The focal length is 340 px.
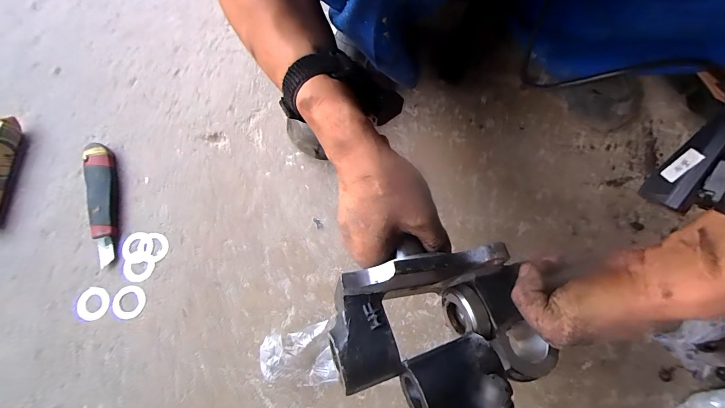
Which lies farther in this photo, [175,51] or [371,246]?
[175,51]

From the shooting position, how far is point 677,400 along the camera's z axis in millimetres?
397

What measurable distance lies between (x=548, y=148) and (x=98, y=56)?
0.694 meters

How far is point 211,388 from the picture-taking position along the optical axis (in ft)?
1.343

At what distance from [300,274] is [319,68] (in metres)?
0.268

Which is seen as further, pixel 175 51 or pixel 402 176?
pixel 175 51

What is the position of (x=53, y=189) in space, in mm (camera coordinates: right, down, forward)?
(-438, -20, 479)

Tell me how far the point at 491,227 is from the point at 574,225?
4.25 inches

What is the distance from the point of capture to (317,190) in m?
0.468

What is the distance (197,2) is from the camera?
0.560 meters

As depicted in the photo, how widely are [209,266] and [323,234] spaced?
0.156 m

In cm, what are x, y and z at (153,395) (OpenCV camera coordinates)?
(-25.2, 23.0, 40.6)

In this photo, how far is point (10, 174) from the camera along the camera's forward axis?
476mm

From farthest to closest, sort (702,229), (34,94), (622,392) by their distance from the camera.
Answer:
(34,94), (622,392), (702,229)

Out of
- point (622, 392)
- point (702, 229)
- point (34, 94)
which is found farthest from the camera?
point (34, 94)

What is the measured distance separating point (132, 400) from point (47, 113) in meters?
0.438

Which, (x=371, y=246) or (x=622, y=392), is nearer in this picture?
(x=371, y=246)

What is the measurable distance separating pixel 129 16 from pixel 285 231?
17.94 inches

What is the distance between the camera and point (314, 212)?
18.21 inches

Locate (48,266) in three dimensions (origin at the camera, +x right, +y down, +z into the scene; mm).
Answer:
(-416, 83, 447)

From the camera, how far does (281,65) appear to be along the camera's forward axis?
27.9cm

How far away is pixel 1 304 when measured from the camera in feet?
1.426

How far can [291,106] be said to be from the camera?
0.942 feet
